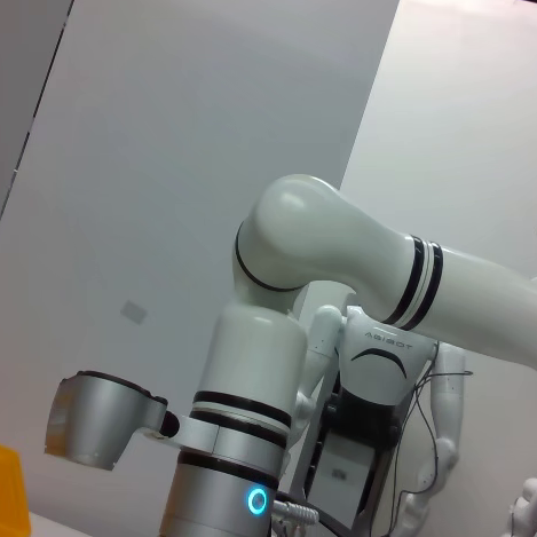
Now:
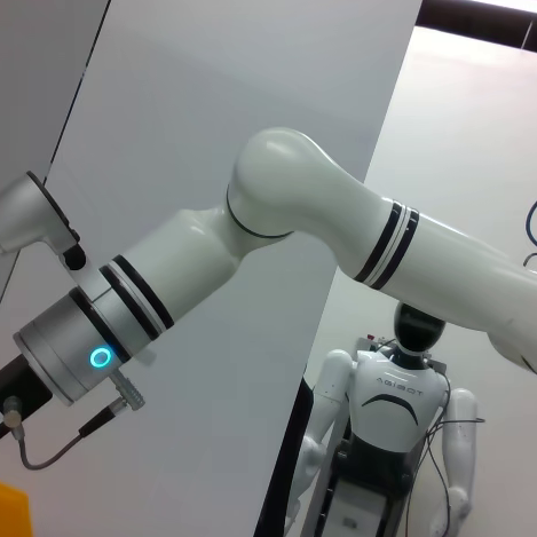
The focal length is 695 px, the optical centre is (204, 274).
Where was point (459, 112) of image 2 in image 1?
[451, 63]
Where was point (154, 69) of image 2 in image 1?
[139, 16]
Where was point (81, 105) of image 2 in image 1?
[65, 55]
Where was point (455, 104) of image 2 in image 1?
[447, 55]
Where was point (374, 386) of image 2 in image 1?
[364, 340]
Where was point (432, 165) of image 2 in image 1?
[423, 118]
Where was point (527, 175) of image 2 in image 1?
[518, 128]
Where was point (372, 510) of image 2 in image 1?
[361, 461]
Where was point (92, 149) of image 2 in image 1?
[77, 101]
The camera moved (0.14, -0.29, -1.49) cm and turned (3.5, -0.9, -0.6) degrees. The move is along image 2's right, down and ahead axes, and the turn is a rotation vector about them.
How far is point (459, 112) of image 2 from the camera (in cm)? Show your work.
Match in image 1: (451, 63)
Lens distortion: small
With the camera's turn undone = (451, 63) rotated by (-3.5, 0.9, 0.6) degrees = (461, 110)
Disparity in x = 461 - 459 = 2 px, too small to triangulate
Depth ≈ 271.7 cm
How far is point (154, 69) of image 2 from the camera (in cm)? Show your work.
Match in image 1: (139, 16)
Lens distortion: small
With the camera's turn undone = (139, 16) rotated by (-3.5, 0.9, 0.6) degrees = (154, 63)
Disparity in y = 63 - 69 = -6 px, too small to triangulate
Depth ≈ 93.7 cm
